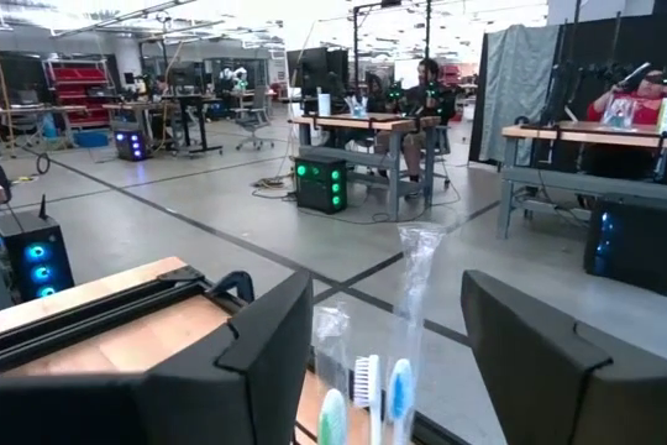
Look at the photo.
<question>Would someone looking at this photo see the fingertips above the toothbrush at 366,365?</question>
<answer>Yes.</answer>
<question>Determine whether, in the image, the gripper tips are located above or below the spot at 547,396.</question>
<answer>Above.</answer>
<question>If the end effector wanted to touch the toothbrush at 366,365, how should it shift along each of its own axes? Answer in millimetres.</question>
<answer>Left by 4 millimeters; down by 121 millimeters; forward by 110 millimeters.</answer>
